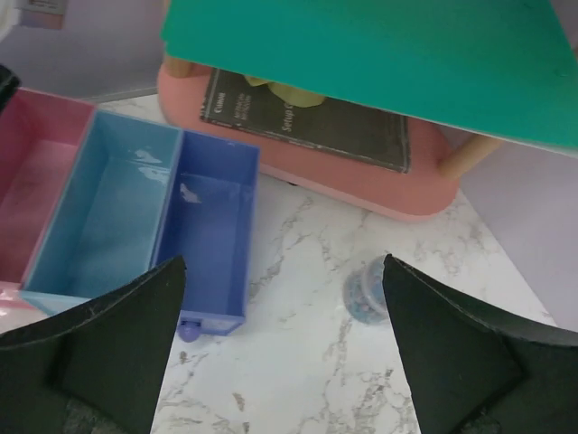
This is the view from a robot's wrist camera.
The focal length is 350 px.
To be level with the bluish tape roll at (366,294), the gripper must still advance 7.8cm.
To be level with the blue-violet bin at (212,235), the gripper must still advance 14.1cm.
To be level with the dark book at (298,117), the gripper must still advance 27.8cm.
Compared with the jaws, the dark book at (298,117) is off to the right.
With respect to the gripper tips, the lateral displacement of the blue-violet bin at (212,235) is 7.4cm to the left.
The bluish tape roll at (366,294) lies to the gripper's right.
